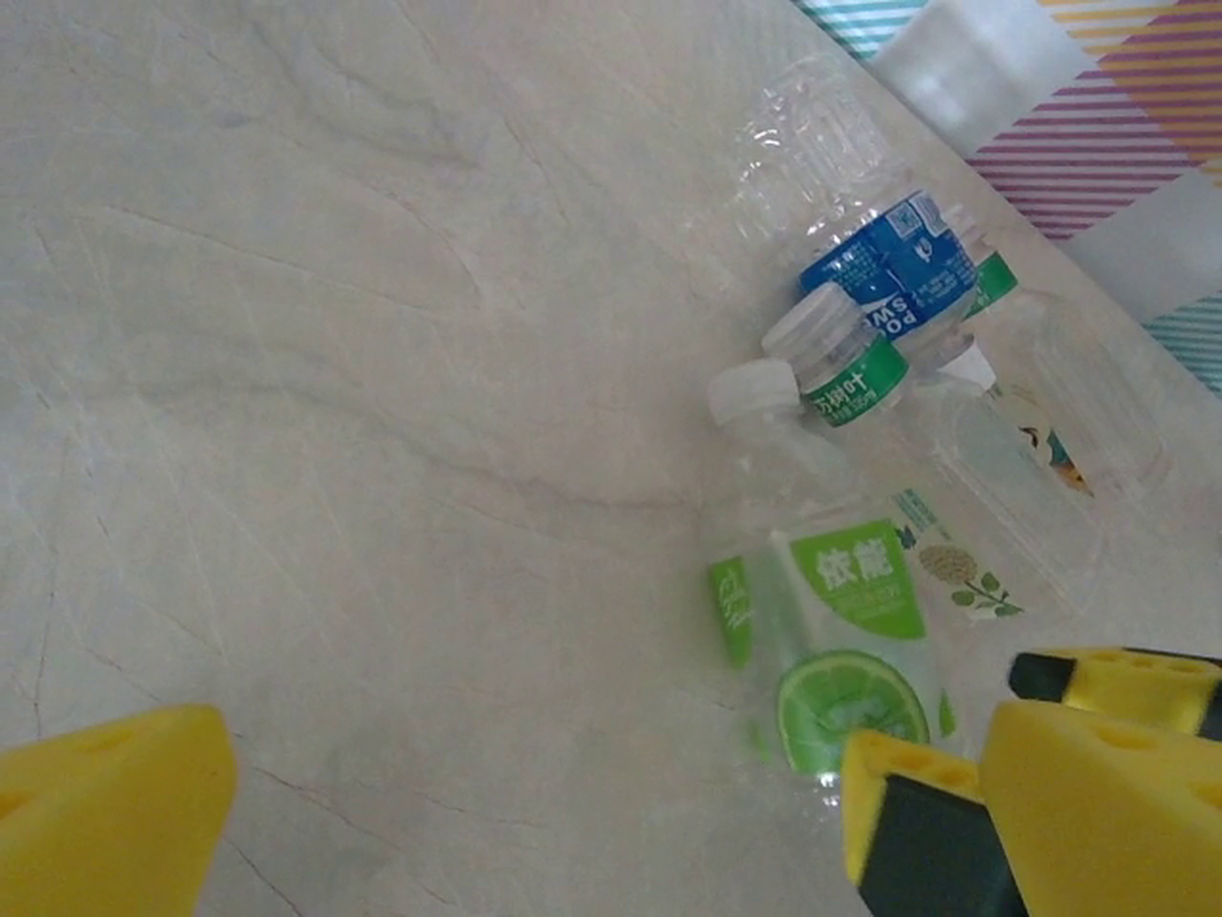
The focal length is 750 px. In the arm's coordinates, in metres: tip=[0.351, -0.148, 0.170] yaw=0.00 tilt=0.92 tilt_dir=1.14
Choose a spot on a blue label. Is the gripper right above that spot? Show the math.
Blue label: at (905, 268)
Going straight down, the gripper lands at: (354, 741)
Gap right in the image ≈ 0.185 m
Gap up in the image ≈ 0.178 m
Image right, in the arm's axes = (cos(yaw), sin(yaw)) = (cos(0.00), sin(0.00)) = (1.000, 0.000)
Image up, in the arm's axes = (-sin(yaw), cos(yaw)) = (0.000, 1.000)
Move = gap right × image right + gap up × image up = 0.185 × (1.000, 0.000) + 0.178 × (0.000, 1.000) = (0.185, 0.178) m
New position = tip + move = (0.351, -0.148) + (0.185, 0.178) = (0.536, 0.030) m
Length of the move = √(0.185² + 0.178²) = 0.257 m
Lined up (within 0.02 m)? 0.257 ≥ 0.02, so no
